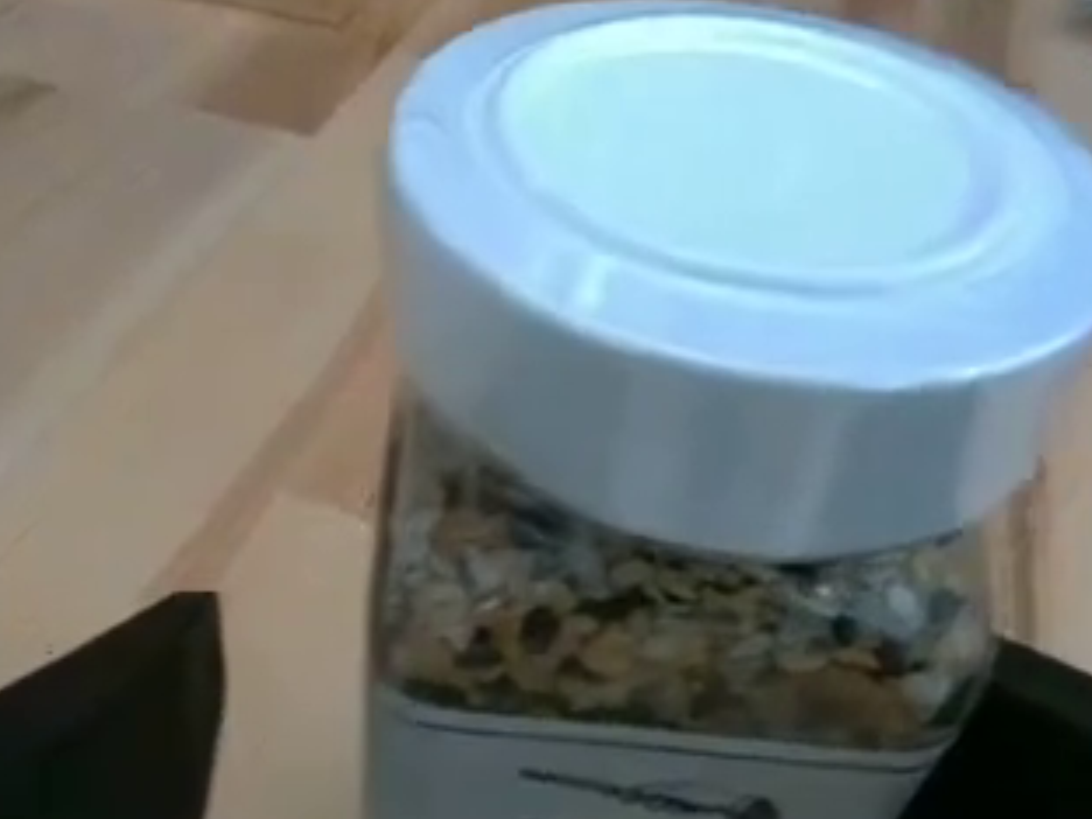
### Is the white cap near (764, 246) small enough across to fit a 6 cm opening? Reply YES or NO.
YES

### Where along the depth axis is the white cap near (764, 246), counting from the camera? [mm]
It's about 67 mm away.

